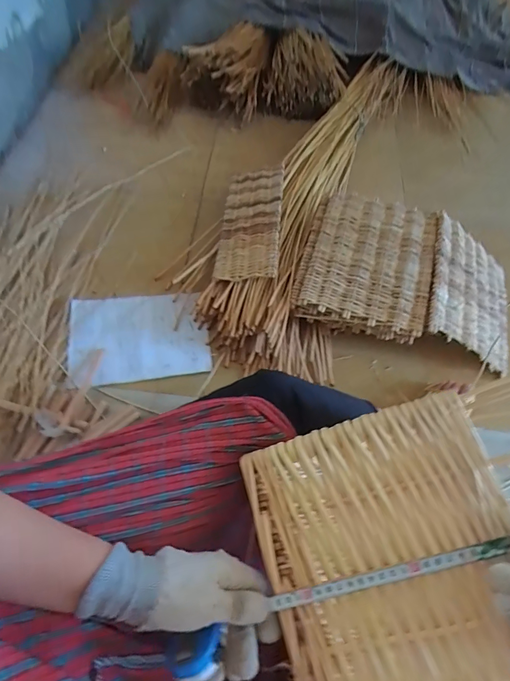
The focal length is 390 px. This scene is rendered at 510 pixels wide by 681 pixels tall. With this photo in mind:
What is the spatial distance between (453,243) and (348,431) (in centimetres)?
69.4

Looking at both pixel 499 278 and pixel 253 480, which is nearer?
pixel 253 480

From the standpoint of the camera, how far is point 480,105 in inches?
49.13

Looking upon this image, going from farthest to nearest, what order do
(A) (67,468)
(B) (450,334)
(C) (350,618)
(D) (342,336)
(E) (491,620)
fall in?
(D) (342,336) → (B) (450,334) → (A) (67,468) → (C) (350,618) → (E) (491,620)

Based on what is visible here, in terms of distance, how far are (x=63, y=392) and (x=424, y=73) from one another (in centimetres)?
146.9

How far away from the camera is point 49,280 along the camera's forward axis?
933 mm

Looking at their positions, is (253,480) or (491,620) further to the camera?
(253,480)

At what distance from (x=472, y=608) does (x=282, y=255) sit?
2.464 feet

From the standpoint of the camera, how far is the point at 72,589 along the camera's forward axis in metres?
0.321

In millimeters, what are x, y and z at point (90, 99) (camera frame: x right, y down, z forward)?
(-489, -715, 1162)

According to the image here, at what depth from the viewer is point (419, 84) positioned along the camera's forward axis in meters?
1.294

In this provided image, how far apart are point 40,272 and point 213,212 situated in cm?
48.2

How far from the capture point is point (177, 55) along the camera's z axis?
126.7 centimetres

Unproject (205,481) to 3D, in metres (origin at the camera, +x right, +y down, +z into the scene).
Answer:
(-0.054, 0.154, 0.428)

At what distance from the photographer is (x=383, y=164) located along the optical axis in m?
1.300

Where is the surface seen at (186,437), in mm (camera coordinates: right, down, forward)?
(-77, 108, 435)

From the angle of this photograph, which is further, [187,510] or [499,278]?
[499,278]

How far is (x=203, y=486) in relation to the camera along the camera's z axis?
42.7cm

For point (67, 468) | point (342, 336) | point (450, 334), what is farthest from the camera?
point (342, 336)

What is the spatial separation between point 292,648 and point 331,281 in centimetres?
64.7

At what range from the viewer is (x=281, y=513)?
0.399 m

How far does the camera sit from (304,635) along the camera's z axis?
36.0cm

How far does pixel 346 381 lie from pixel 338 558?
55.8cm
